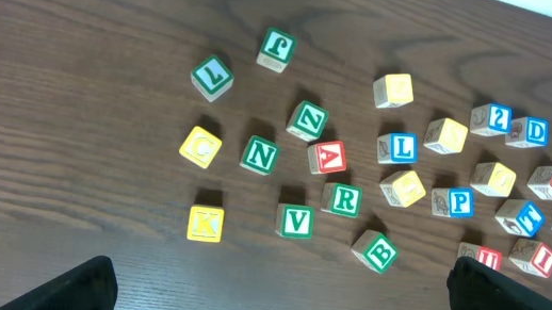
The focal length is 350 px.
side shift to align with the light-wood cube at (493, 177) = 0.239 m right
left/right shift for the yellow-faced cube at (199, 148) = 0.073 m left
TCP advance needed to reach the light-wood cube at (493, 177) = 0.263 m
